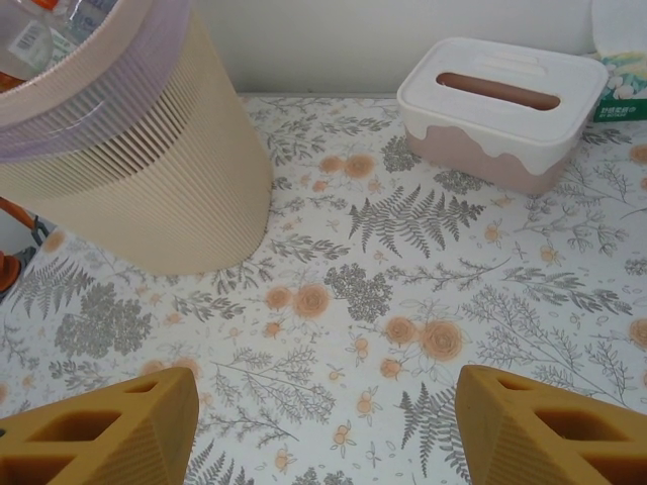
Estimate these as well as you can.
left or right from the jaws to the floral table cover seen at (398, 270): right
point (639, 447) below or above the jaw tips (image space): below
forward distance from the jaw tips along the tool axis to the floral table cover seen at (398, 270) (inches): 12.4
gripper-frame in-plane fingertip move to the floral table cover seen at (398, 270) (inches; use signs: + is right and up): 3.2, -6.0
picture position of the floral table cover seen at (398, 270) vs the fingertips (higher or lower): higher
